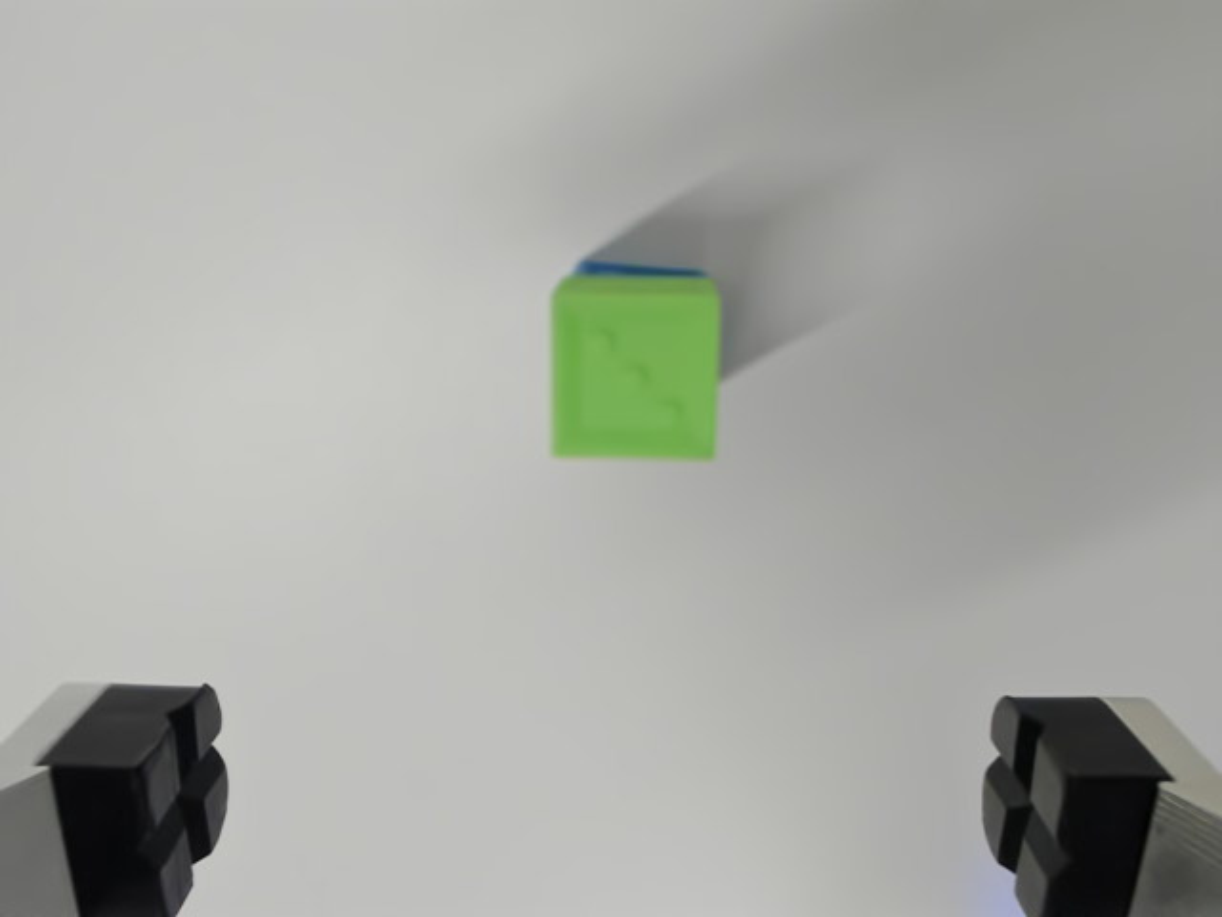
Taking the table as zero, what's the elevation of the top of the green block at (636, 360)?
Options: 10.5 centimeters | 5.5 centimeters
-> 10.5 centimeters
